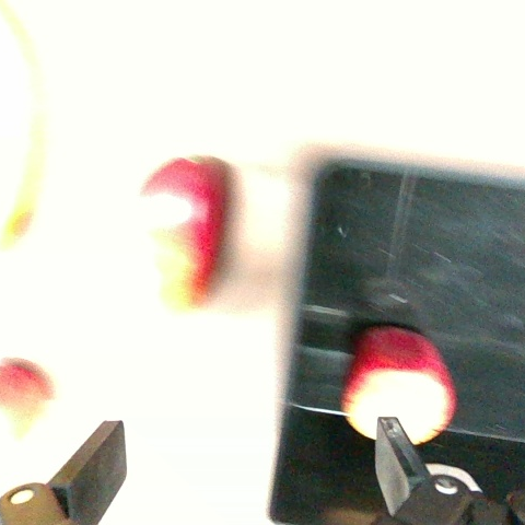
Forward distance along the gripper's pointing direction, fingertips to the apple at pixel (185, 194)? 8.4 cm
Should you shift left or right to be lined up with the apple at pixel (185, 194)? Left
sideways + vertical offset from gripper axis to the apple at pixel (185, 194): 4.3 cm to the left, then 9.7 cm up
